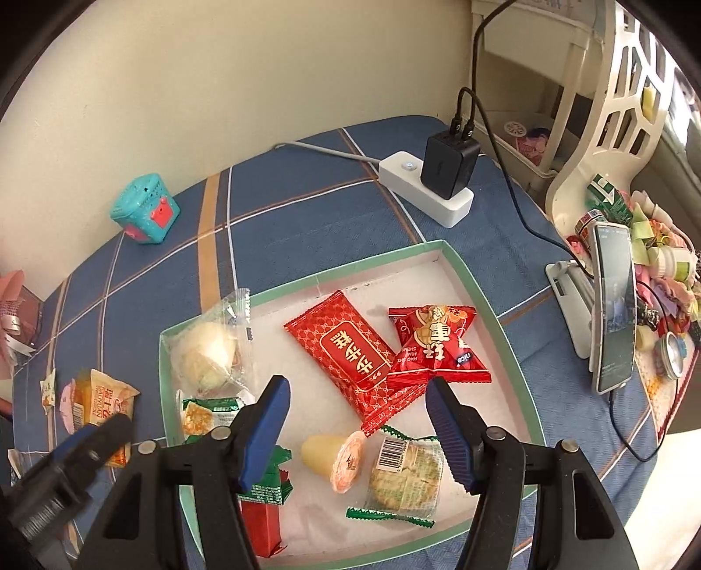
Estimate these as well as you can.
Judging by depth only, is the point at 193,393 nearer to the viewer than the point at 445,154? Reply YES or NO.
YES
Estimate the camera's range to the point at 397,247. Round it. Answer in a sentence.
The depth at the point at 397,247 is 0.27 m.
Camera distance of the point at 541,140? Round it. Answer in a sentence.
The camera sees the point at 541,140 at a depth of 0.38 m.
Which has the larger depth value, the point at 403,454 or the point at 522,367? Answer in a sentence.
When the point at 403,454 and the point at 522,367 are compared by camera distance, the farther is the point at 522,367.
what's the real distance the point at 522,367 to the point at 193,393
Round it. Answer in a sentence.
The direct distance between the point at 522,367 and the point at 193,393 works out to 0.28 m.
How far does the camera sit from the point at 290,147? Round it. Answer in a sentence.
The distance between the lens and the point at 290,147 is 0.37 m.
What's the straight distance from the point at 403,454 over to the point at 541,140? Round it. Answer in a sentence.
Going straight from the point at 403,454 to the point at 541,140 covers 0.61 m.
